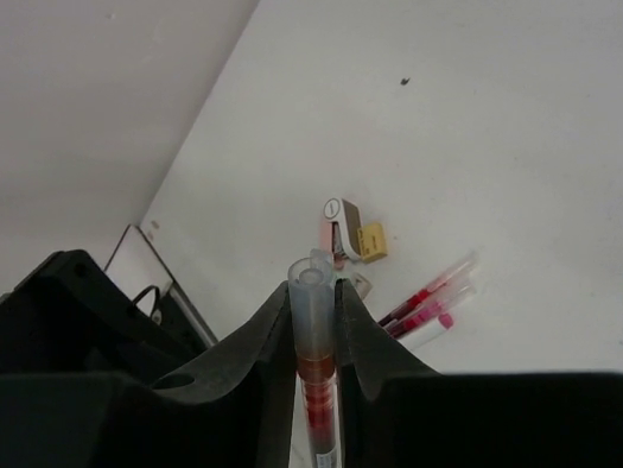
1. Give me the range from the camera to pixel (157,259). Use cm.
70.1 cm
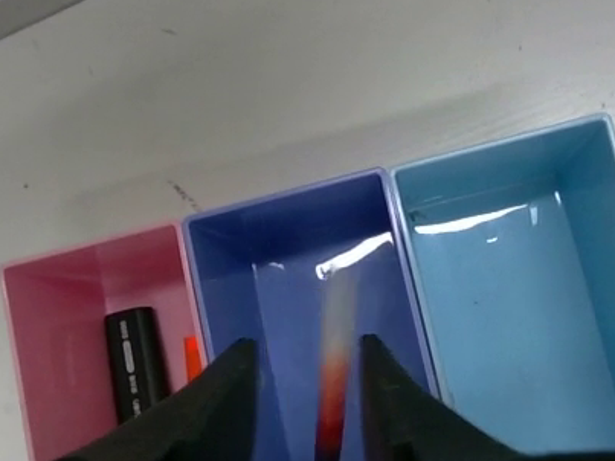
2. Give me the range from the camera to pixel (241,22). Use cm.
30.3 cm
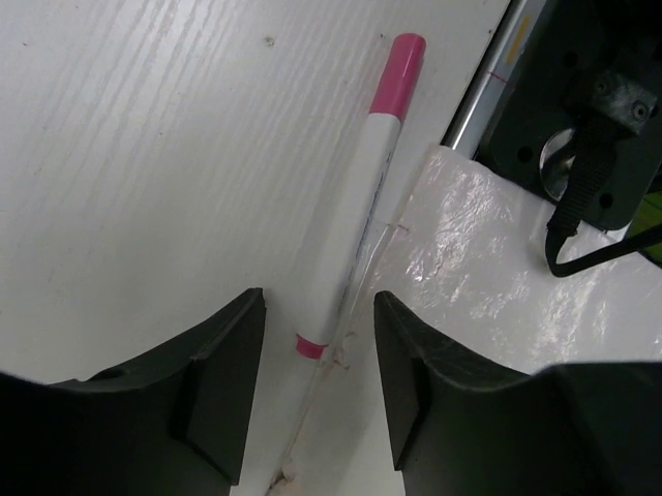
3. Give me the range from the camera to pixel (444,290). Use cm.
16.1 cm
